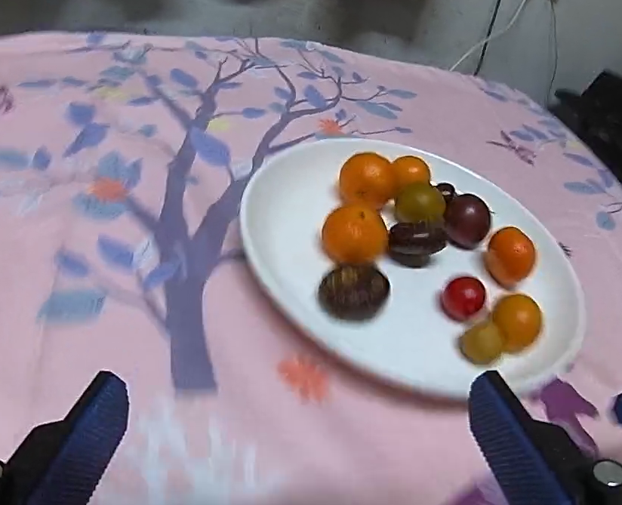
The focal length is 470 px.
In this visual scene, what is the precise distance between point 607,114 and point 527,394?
1.151 m

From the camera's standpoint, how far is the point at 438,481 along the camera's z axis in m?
0.213

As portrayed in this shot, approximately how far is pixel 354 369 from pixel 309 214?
5.09 inches

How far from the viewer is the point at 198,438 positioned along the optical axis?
0.207 meters

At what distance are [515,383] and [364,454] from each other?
9.2cm

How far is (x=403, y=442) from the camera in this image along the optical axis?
0.228 meters

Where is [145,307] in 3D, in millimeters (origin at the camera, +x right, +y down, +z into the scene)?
(-96, 32, 257)

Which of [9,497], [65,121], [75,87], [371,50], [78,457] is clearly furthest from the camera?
[371,50]

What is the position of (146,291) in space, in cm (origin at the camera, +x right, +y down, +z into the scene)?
(-9.9, 2.4, 26.6)

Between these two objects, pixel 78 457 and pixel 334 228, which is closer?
pixel 78 457

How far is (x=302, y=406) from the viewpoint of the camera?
0.231 metres

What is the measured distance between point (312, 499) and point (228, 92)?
39.7 centimetres

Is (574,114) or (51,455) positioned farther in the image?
(574,114)

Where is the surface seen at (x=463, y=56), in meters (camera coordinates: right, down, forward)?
(0.410, -0.525, 1.122)

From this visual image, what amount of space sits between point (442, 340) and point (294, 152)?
18.1cm

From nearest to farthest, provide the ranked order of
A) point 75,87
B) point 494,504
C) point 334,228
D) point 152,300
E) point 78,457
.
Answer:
point 78,457
point 494,504
point 152,300
point 334,228
point 75,87

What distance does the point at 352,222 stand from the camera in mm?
301

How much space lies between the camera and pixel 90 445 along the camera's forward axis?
0.290ft

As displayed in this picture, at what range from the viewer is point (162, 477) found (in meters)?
0.188

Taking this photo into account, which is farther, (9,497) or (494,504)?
(494,504)

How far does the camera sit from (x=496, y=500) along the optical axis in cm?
20.8

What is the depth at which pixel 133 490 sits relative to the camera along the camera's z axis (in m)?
0.180

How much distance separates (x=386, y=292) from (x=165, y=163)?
8.08 inches
